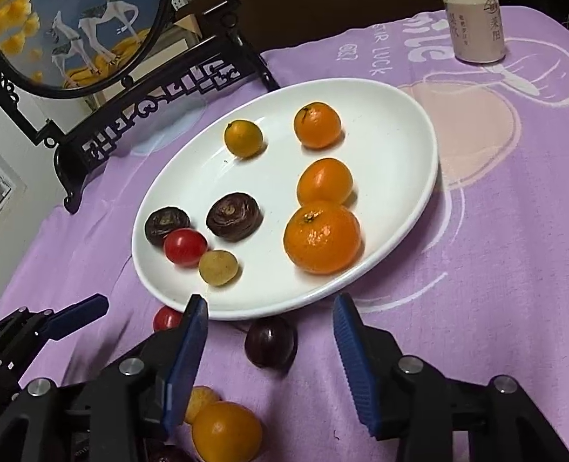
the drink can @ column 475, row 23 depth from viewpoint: 250 mm
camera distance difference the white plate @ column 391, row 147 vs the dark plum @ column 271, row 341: 77 mm
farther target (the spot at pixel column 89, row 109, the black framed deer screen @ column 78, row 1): The spot at pixel column 89, row 109
